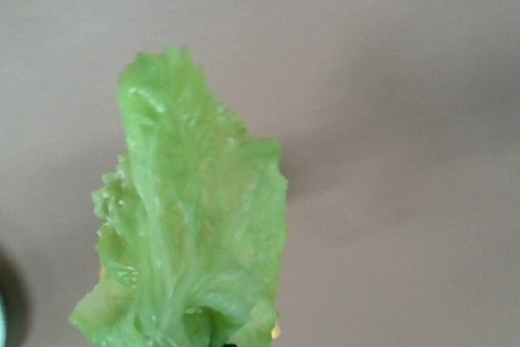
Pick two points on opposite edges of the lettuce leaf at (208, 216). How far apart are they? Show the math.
Physical span ≈ 6.0 cm
Edge pixels: (94, 194), (285, 231)
Apparent span = sqrt((285 - 94)^2 + (231 - 194)^2) = 195 px
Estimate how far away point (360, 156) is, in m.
0.374
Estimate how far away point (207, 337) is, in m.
0.145
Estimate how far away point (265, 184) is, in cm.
14.7
